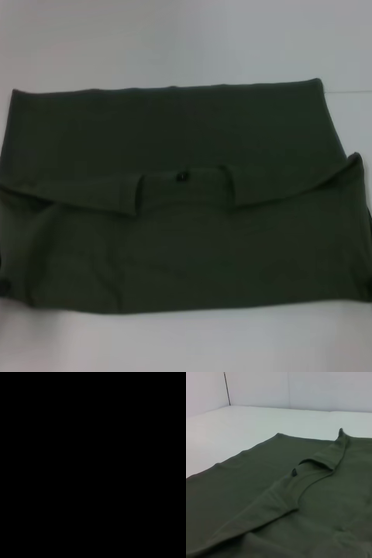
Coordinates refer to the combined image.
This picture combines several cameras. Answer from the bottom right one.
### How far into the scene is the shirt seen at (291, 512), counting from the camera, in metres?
0.362 metres.

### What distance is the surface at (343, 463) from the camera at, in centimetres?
49.5 centimetres.

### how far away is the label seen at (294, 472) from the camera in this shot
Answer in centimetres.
47.2 centimetres.

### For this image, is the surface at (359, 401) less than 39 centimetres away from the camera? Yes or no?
No.

